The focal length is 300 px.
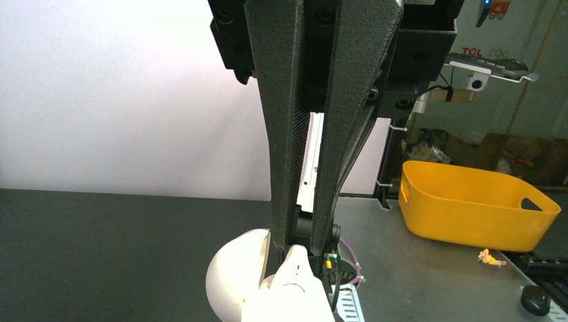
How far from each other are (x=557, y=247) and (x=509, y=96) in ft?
8.166

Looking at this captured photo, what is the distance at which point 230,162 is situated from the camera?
0.782 m

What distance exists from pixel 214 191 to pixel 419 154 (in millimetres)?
2588

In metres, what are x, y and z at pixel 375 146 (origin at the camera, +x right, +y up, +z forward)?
(0.244, 0.039, 0.795)

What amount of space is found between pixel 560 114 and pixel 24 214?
12.365 feet

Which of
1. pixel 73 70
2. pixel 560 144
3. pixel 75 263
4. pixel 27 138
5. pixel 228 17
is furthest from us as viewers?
pixel 560 144

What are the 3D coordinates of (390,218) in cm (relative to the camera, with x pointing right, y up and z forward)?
(26.7, -14.5, 74.7)

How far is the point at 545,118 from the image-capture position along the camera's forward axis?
8.912 feet

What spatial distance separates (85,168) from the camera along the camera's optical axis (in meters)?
0.762

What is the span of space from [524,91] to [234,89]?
2977mm

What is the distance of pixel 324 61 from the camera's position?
0.115m

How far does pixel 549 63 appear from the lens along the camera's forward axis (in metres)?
2.499

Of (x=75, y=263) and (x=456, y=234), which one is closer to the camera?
(x=75, y=263)

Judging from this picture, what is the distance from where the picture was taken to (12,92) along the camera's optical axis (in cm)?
68.4

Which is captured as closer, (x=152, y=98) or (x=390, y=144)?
(x=152, y=98)

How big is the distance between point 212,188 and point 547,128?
10.960 ft

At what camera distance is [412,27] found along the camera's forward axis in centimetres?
12.1

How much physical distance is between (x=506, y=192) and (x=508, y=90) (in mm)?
2415

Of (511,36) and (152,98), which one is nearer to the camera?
(152,98)

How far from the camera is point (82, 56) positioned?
66.5 centimetres

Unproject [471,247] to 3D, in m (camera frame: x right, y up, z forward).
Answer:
(0.422, -0.195, 0.661)

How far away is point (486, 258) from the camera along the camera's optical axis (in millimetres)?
614

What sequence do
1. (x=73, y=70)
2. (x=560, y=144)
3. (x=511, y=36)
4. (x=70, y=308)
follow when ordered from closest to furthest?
(x=70, y=308), (x=73, y=70), (x=511, y=36), (x=560, y=144)
